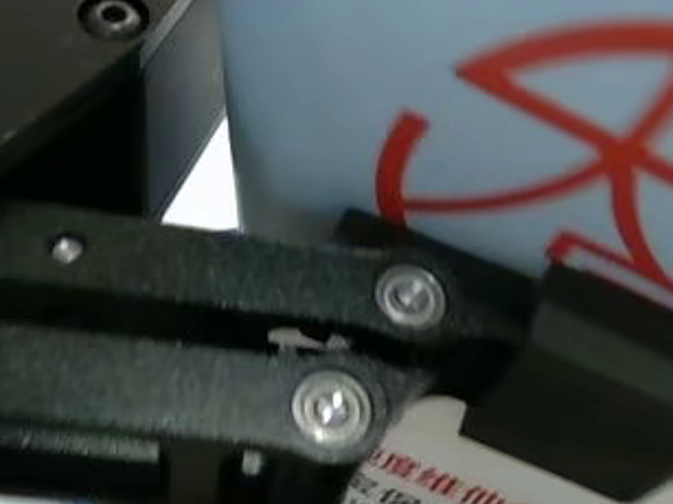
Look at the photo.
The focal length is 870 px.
Input: What distance is the point at x=110, y=323 from the camera at, in mm?
Output: 80 mm
Input: How far is the point at x=88, y=467 from me, looking through this camera, in mm?
Output: 78 mm
Input: Using depth, how far is the point at x=88, y=467 from the point at x=231, y=318, in mm?
Output: 18 mm
